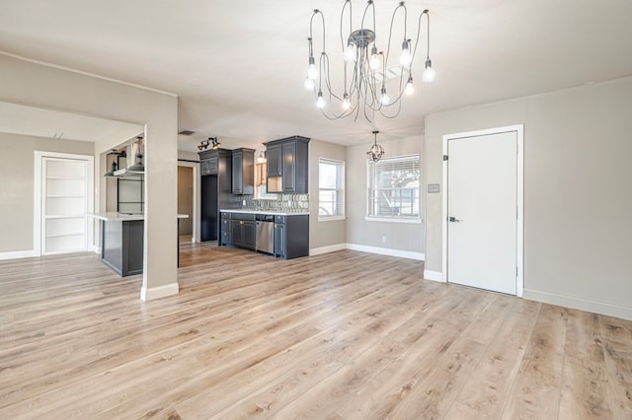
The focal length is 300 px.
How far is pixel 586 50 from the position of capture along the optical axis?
8.53 ft

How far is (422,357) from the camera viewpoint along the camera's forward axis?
2.32 meters

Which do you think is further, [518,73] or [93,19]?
[518,73]

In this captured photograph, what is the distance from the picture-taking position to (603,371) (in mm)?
2150

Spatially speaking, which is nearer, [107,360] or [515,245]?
[107,360]

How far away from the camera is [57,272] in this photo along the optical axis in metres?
4.79

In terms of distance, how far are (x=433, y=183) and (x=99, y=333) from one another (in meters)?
4.43

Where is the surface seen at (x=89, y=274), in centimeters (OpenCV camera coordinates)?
(-355, 101, 468)

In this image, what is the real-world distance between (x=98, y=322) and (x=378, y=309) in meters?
2.84

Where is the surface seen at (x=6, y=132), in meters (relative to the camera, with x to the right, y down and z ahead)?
(-5.97, -1.49, 5.76)

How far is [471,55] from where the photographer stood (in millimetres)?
2707

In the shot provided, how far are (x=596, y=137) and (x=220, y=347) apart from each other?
442cm

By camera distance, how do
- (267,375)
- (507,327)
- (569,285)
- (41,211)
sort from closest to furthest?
(267,375) < (507,327) < (569,285) < (41,211)

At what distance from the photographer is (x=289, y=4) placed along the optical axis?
2.02 metres

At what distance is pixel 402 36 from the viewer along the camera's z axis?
2418 millimetres

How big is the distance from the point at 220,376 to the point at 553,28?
11.6 ft

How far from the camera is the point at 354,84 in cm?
341

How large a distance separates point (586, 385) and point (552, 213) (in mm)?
2174

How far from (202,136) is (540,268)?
619 cm

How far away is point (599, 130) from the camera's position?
3279 millimetres

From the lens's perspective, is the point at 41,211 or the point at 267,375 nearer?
the point at 267,375

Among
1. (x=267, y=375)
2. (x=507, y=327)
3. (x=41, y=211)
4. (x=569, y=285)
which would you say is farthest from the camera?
(x=41, y=211)

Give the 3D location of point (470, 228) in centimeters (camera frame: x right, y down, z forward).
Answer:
(216, 26, 418)
